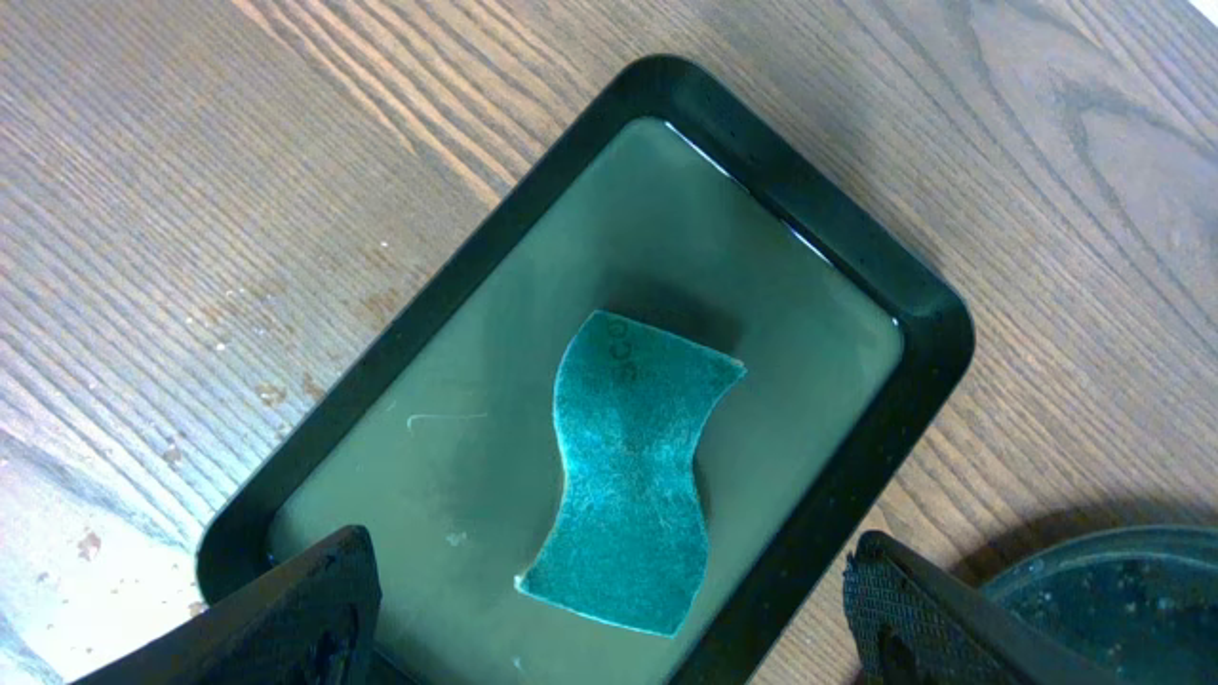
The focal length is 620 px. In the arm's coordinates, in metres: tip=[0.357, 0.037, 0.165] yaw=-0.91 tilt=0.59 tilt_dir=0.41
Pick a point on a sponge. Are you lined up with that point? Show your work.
Sponge: pixel (628, 474)
Going straight down, the gripper lands at: (543, 468)
Offset right in the image ≈ 0.031 m
Offset up in the image ≈ 0.000 m
Image right, in the arm's axes = (cos(yaw), sin(yaw)) = (cos(-0.91), sin(-0.91)) = (0.614, -0.790)
Image up, in the arm's axes = (-sin(yaw), cos(yaw)) = (0.790, 0.614)
Move = offset right * image right + offset up * image up = 0.031 * (0.614, -0.790) + 0.000 * (0.790, 0.614) = (0.019, -0.024) m
Target = tip + move = (0.357, 0.037) + (0.019, -0.024) = (0.376, 0.013) m
Distance to move = sqrt(0.019^2 + (-0.024)^2) = 0.031 m
Lined up (within 0.02 m)? 0.031 >= 0.02, so no
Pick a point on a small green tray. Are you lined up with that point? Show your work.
Small green tray: pixel (935, 313)
Going straight down, the gripper lands at: (543, 468)
Offset right in the image ≈ 0.169 m
Offset up in the image ≈ 0.067 m
Image right, in the arm's axes = (cos(yaw), sin(yaw)) = (cos(-0.91), sin(-0.91)) = (0.614, -0.790)
Image up, in the arm's axes = (-sin(yaw), cos(yaw)) = (0.790, 0.614)
Move = offset right * image right + offset up * image up = 0.169 * (0.614, -0.790) + 0.067 * (0.790, 0.614) = (0.157, -0.092) m
Target = tip + move = (0.357, 0.037) + (0.157, -0.092) = (0.514, -0.055) m
Distance to move = sqrt(0.157^2 + (-0.092)^2) = 0.182 m
Lined up (within 0.02 m)? 0.182 >= 0.02, so no
